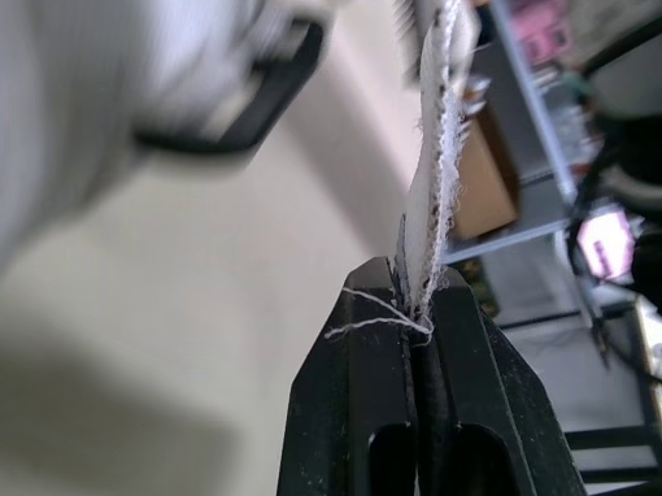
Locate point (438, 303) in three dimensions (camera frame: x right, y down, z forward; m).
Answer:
(0.015, 0.008, 0.072)

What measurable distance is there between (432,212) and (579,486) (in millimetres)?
36

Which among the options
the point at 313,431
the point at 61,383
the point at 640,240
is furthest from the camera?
the point at 640,240

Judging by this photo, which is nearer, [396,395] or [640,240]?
[396,395]

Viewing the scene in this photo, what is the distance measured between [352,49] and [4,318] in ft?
0.716

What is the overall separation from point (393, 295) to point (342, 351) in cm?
1.2

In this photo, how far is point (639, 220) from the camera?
0.240 m

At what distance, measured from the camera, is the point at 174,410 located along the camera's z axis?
121mm

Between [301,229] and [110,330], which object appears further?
[301,229]

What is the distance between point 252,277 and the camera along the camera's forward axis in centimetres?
15.5

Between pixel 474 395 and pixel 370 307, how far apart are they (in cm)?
1.9

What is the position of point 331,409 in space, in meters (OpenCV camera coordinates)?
(0.000, 0.020, 0.062)

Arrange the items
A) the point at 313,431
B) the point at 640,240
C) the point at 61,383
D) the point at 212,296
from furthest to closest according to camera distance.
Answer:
the point at 640,240
the point at 212,296
the point at 61,383
the point at 313,431

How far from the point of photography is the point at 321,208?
0.657 ft

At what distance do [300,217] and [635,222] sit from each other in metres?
0.170

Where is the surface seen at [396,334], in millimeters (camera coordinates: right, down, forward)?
(9, 12, 68)

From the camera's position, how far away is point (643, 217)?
23.5cm

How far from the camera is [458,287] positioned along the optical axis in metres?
0.075

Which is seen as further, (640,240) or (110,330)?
(640,240)

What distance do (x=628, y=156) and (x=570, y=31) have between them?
2.43 inches

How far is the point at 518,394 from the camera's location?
2.49 inches

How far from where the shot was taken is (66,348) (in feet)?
0.331

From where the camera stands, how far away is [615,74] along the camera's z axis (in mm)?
195
